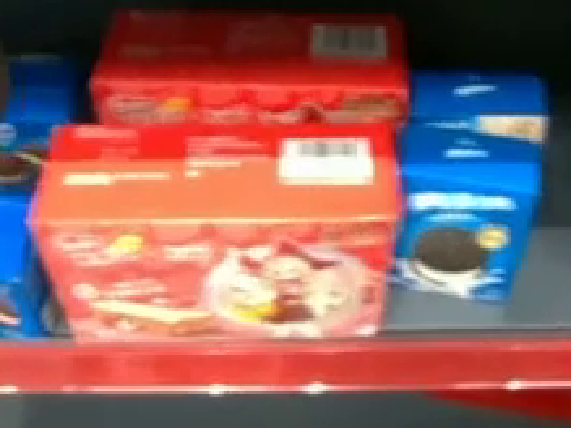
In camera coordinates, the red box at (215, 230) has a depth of 0.533 m.
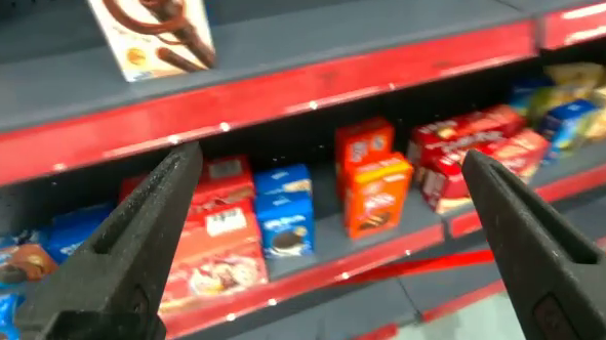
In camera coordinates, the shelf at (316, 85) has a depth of 0.340 m.
